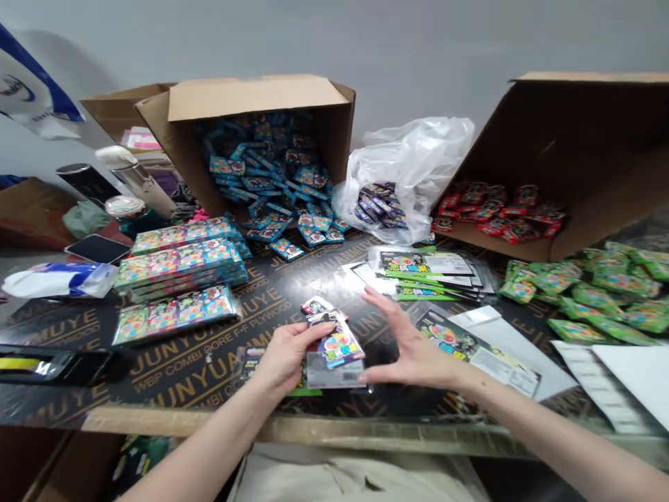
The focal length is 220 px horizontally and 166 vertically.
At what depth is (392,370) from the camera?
24.0 centimetres

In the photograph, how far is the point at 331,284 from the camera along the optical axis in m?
0.468

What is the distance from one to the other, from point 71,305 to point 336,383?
57.1 centimetres

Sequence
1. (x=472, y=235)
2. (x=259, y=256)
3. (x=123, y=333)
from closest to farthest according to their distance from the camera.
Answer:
(x=123, y=333), (x=259, y=256), (x=472, y=235)

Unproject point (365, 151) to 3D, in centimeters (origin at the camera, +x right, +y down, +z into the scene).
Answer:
(7.8, -33.8, 56.7)

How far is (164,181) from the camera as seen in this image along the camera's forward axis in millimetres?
574

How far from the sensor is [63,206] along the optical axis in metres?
1.245

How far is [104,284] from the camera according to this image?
42.9 cm

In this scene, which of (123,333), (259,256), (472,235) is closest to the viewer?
(123,333)

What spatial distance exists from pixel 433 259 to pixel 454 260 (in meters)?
0.049

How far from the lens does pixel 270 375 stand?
0.759 ft

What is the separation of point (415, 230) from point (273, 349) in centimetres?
44.5

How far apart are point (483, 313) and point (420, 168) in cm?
39.6

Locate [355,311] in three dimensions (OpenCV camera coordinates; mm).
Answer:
(39, 155, 430)

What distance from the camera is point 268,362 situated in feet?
0.796

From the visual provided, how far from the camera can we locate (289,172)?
61.2cm

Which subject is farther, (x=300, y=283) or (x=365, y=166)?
(x=365, y=166)

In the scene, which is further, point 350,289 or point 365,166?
point 365,166

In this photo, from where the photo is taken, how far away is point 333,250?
1.809 ft

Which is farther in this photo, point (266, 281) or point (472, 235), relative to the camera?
point (472, 235)

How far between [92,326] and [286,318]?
14.46 inches

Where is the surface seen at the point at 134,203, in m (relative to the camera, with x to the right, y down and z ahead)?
(-0.460, -0.144, 0.464)

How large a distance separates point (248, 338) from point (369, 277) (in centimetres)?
28.3
